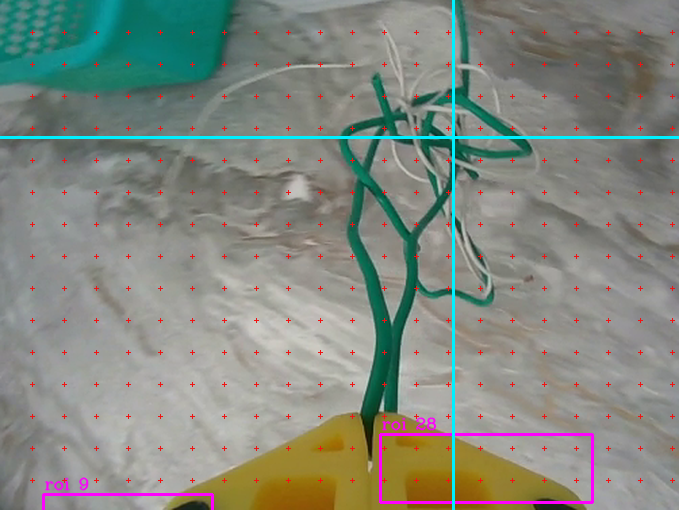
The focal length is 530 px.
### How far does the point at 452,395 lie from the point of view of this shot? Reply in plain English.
0.26 m or so.

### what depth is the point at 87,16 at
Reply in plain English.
Approximately 0.51 m.

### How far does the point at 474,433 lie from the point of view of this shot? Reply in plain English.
The depth is 0.25 m.

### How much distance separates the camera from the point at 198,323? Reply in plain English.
Estimated at 0.37 m.

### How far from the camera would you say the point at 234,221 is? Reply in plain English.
Around 0.36 m.

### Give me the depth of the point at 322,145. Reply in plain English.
Around 0.33 m.

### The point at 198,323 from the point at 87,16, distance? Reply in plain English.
0.34 m or so.

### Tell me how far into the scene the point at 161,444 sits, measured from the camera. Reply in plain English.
Close to 0.37 m.

